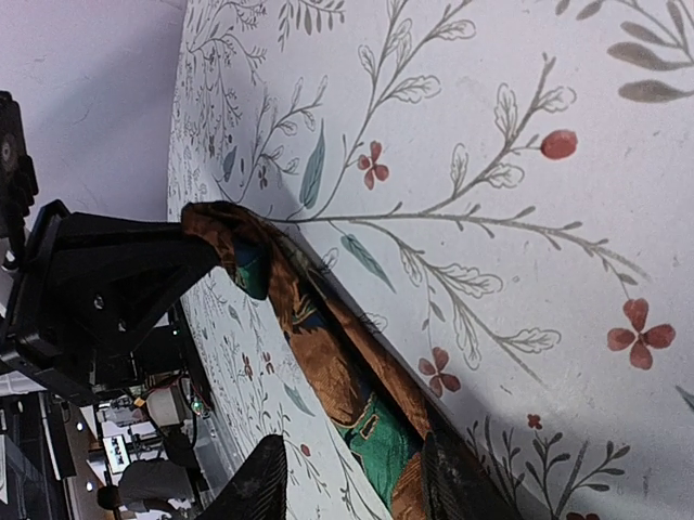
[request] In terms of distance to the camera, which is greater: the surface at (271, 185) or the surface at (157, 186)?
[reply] the surface at (157, 186)
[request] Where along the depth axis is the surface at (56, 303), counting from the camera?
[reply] roughly 12.7 cm
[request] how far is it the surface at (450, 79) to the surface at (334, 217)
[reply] roughly 6.4 cm
